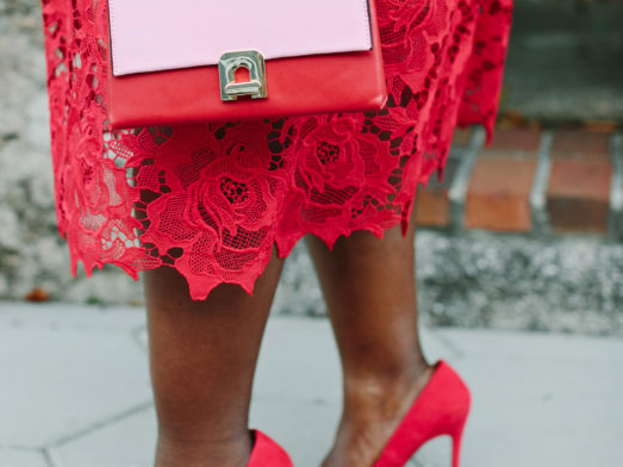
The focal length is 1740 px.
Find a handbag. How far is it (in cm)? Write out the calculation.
Pixel: (241, 26)
Edges: (107, 36), (374, 14)
Apparent size = √((374 − 107)² + (36 − 14)²) = 268 px
Real size ≈ 20.8 cm
Depth = focal length × real size ÷ apparent size = 1740 × 20.8 ÷ 268 = 135.0 cm
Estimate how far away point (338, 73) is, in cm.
135.1
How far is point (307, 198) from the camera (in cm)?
153.6
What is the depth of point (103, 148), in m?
1.492
